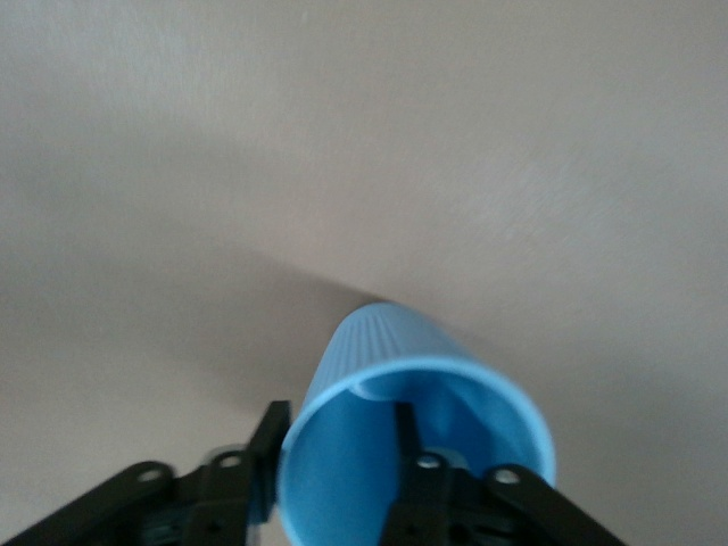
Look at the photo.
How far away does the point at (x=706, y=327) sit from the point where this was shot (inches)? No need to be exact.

9 inches

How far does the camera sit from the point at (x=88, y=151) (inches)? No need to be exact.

8 inches

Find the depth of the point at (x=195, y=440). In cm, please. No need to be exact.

23 centimetres

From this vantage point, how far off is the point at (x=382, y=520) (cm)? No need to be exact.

15 centimetres

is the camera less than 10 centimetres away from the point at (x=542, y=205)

No

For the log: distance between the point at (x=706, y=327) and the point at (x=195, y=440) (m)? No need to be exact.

0.27 metres

